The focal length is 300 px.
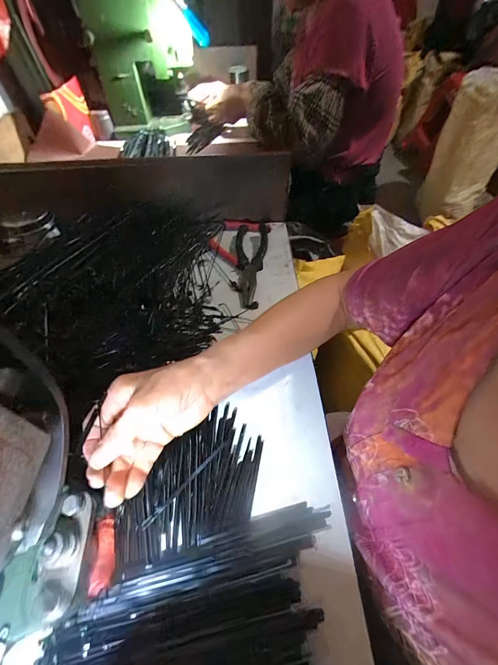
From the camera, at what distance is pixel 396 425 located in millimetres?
226

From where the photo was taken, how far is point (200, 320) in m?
0.416

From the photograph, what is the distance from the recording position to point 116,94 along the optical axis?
73.3 cm

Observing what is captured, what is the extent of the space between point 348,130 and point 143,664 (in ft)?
2.986

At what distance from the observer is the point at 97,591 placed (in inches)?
9.57

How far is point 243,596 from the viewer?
231 millimetres

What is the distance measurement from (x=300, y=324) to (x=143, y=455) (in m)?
0.197

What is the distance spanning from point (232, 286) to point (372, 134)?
0.612 meters

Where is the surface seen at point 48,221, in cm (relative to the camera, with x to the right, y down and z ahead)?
(-31.9, -17.6, 47.6)

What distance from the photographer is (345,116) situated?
0.668 metres

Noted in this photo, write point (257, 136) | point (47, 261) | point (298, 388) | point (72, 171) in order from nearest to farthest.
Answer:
point (298, 388), point (47, 261), point (72, 171), point (257, 136)

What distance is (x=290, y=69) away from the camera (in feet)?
2.546

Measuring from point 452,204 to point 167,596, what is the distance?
6.430ft

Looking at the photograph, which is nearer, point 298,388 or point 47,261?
point 298,388

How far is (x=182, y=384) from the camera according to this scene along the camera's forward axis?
23.8 cm

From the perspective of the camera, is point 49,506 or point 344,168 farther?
point 344,168

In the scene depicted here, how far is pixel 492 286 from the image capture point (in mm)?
193

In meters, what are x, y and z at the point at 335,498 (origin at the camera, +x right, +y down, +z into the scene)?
(0.080, 0.154, 0.277)

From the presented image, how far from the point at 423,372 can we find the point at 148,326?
319mm

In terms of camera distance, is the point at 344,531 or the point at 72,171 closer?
the point at 344,531

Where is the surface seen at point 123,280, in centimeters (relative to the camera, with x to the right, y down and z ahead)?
(-17.2, -7.0, 40.9)

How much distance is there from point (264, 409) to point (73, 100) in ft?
2.767

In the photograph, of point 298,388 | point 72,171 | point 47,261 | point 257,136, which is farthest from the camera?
point 257,136
